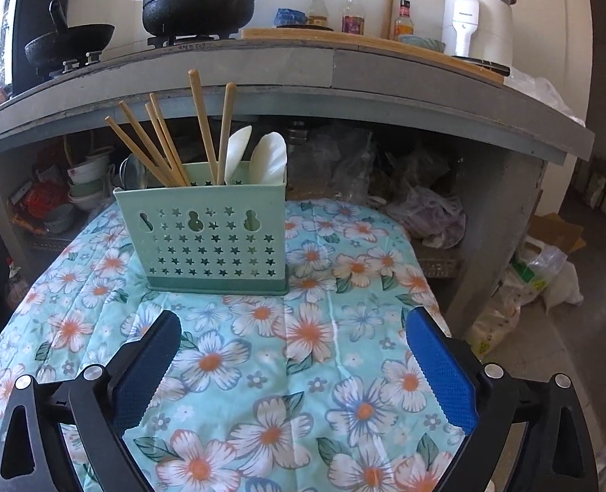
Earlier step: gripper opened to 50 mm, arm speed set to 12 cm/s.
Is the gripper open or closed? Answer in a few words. It is open.
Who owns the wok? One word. Unknown
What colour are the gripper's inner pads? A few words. Dark blue.
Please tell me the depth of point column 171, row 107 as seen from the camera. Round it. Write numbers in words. thirty-six centimetres
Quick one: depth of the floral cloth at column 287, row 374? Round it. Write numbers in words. twenty-three centimetres
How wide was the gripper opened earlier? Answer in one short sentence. The gripper was opened to 50 mm.
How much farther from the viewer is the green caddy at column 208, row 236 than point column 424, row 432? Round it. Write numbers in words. eight centimetres
